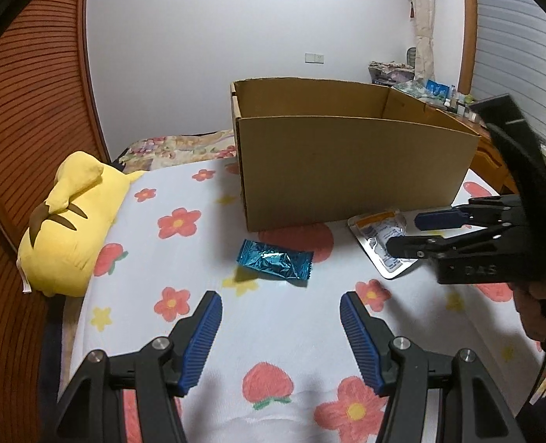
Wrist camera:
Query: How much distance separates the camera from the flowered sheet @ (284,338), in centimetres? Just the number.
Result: 16.5
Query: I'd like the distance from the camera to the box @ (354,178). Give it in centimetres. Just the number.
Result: 22.4
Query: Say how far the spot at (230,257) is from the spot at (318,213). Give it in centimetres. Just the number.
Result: 10.0
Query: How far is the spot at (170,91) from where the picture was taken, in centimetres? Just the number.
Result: 162.5
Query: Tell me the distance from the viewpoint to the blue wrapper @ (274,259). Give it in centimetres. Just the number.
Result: 20.8
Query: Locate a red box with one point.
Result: No red box in this image
